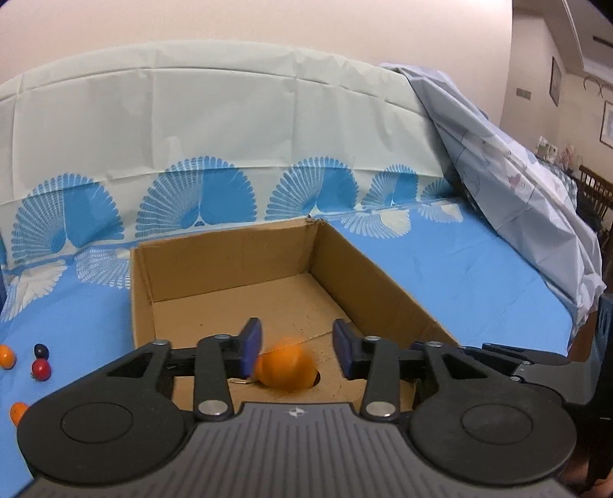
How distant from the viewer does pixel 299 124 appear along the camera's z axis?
24.67 inches

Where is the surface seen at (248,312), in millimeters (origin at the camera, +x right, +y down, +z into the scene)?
(-72, 79, 399)

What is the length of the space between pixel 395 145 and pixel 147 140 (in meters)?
0.689

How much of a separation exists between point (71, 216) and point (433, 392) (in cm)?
61.7

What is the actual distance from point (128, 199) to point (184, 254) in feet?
0.795

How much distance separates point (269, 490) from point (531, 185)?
99.5cm

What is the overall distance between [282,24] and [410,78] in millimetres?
452

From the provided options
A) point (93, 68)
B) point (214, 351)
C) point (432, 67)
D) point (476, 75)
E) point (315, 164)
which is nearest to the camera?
point (214, 351)

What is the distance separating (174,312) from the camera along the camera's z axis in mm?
374

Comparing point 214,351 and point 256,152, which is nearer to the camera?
point 214,351

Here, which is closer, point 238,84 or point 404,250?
point 238,84

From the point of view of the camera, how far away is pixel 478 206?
90.2 centimetres

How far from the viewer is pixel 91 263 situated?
46.3cm

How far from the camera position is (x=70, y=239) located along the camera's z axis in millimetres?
442

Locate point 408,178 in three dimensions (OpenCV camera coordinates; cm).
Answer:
(36.7, -26.0, 87.6)

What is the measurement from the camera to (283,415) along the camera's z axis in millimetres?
58

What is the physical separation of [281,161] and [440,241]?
467 millimetres

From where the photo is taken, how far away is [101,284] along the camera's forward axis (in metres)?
0.419

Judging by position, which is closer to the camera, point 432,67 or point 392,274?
point 392,274

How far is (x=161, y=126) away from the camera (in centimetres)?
47.3

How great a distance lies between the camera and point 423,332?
288mm

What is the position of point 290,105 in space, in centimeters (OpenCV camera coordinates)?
(-1.8, -35.2, 59.9)

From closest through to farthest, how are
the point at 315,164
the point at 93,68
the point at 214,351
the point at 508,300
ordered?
the point at 214,351 → the point at 93,68 → the point at 508,300 → the point at 315,164
